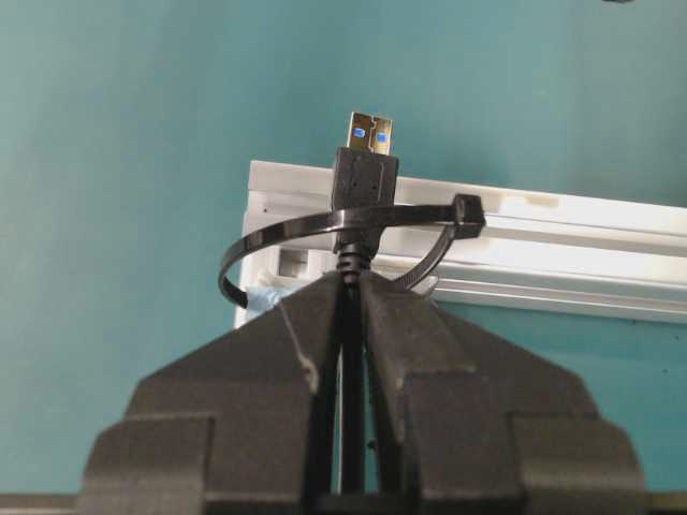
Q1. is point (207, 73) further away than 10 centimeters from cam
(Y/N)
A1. Y

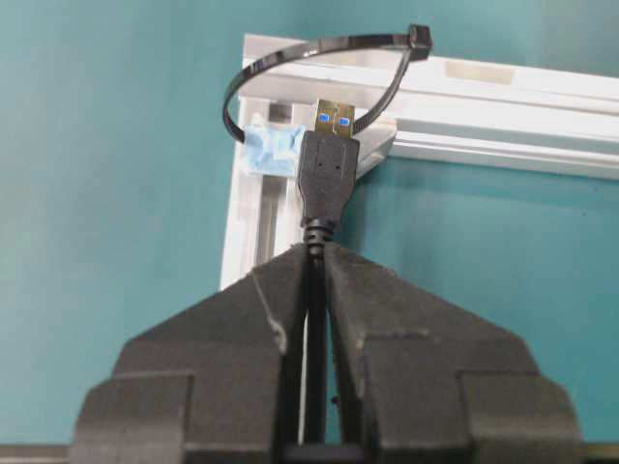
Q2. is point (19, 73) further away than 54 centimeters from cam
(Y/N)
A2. N

